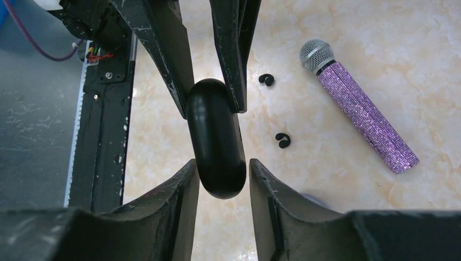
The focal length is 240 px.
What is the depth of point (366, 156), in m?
0.361
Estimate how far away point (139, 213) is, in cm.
6.6
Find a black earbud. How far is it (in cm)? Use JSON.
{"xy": [282, 137], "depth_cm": 39.1}
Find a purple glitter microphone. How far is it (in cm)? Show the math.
Position in the image: (373, 126)
Edges: (306, 43), (405, 170)
Span in the image = √((405 − 306)² + (170 − 43)²) = 161 px
Actual span ≈ 23.2 cm
Depth = focal length × actual span ÷ span in the image = 240 × 23.2 ÷ 161 = 34.6 cm
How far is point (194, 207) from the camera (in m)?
0.124
